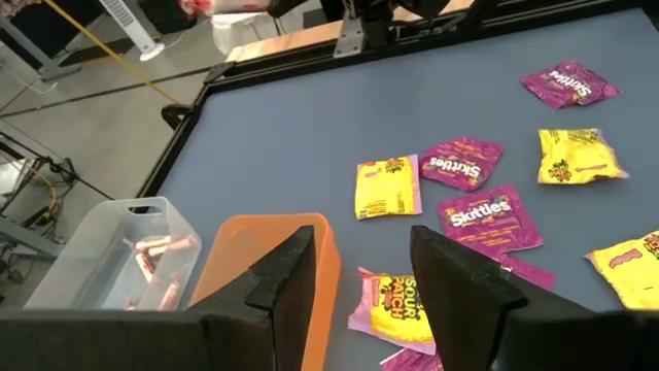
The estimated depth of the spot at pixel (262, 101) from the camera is 61.8 centimeters.
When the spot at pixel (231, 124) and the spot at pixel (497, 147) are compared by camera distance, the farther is the spot at pixel (231, 124).
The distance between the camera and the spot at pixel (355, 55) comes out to 57.7 centimeters.
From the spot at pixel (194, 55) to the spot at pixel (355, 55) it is 304.2 centimeters.
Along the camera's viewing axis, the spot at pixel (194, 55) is 311.2 centimeters out.
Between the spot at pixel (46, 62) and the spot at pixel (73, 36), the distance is 45.2 centimeters.
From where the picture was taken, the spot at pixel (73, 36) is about 404.5 centimeters away.
